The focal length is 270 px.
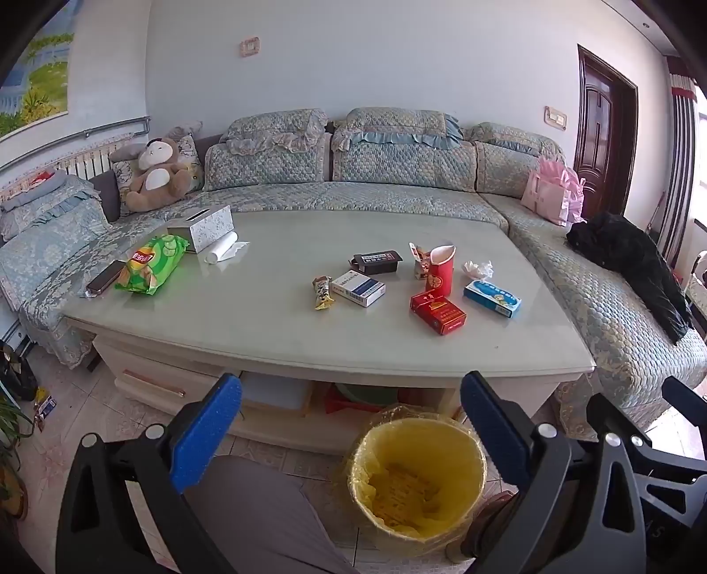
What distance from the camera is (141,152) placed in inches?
53.46

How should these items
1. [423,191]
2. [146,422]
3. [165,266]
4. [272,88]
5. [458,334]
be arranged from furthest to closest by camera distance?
[272,88] → [423,191] → [146,422] → [165,266] → [458,334]

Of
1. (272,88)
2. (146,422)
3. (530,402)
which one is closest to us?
(530,402)

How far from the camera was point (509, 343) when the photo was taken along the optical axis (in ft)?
1.318

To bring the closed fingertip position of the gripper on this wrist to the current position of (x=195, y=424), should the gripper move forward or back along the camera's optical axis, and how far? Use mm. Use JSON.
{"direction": "back", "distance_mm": 57}

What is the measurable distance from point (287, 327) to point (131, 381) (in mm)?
686

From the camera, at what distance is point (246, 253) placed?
0.665 m

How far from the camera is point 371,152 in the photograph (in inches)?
58.87

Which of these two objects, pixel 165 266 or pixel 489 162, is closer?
pixel 165 266

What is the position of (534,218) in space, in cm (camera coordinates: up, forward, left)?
(42.6, 116.9, -99.5)

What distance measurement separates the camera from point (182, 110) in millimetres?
1653

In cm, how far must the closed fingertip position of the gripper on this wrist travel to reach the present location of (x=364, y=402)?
53.5

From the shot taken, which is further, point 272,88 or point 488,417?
point 272,88

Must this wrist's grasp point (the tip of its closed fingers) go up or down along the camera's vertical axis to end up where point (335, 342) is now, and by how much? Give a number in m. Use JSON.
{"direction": "down", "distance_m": 0.036}

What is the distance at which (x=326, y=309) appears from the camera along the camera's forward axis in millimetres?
481

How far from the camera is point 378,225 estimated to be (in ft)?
2.634

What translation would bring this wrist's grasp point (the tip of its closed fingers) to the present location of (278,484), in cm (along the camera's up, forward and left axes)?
(-20.1, 14.5, 9.0)

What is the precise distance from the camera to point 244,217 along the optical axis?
0.900 meters

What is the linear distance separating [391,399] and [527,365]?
1.225ft

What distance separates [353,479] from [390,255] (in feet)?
1.503

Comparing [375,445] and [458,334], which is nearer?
[458,334]

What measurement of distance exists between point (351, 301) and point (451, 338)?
7.53 inches

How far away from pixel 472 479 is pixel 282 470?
50.7cm

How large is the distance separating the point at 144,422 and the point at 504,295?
1152 mm

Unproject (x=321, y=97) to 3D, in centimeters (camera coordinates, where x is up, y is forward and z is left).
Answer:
(147.1, 159.4, 21.4)

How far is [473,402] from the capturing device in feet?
0.299

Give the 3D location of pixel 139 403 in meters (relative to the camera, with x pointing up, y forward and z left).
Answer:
(-0.402, 0.742, 0.799)
